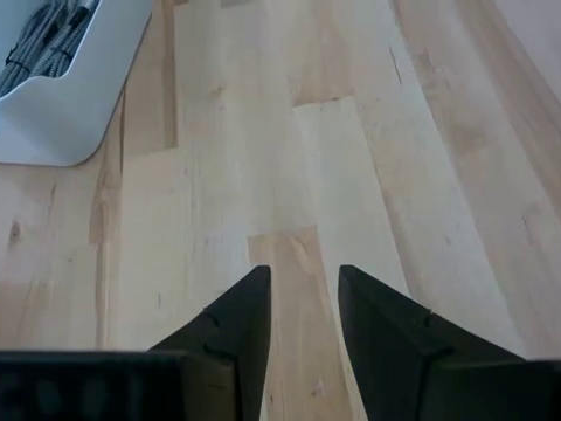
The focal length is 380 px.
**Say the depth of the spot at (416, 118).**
About 255mm.

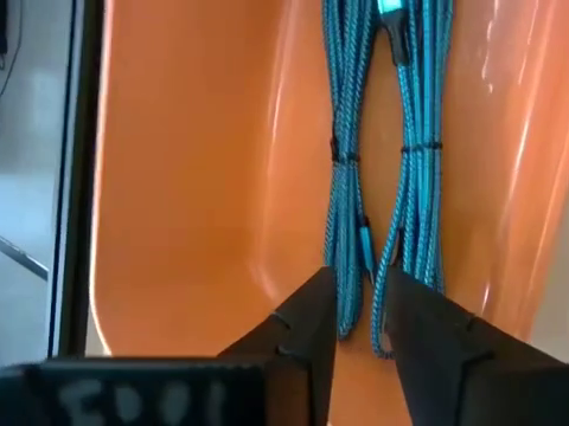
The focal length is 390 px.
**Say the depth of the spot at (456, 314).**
About 71mm.

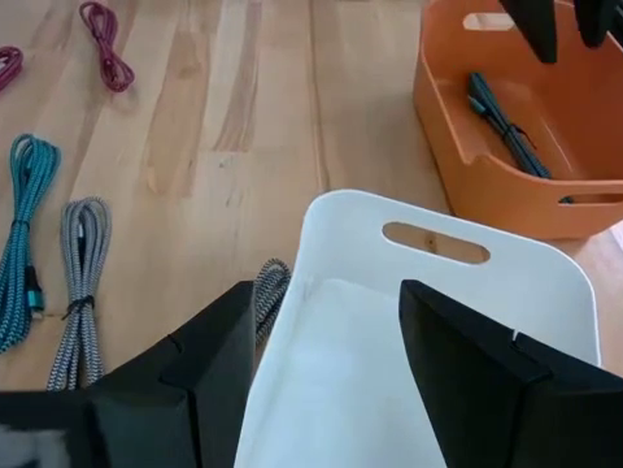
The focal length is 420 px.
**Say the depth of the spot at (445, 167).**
About 314mm.

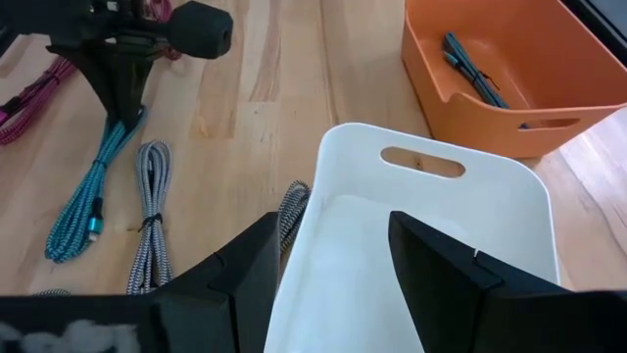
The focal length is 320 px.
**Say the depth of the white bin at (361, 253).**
About 243mm.

